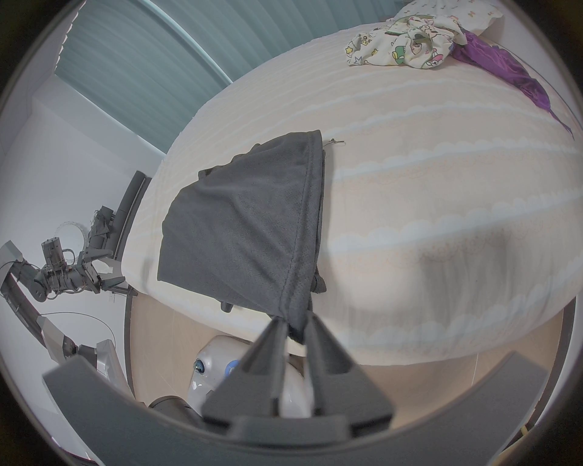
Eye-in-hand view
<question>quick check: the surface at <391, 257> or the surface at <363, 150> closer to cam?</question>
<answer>surface at <391, 257></answer>
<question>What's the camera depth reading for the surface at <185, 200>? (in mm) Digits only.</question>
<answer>223</answer>
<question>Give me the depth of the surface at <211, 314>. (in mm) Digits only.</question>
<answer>174</answer>
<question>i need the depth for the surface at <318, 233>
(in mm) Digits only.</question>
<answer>128</answer>
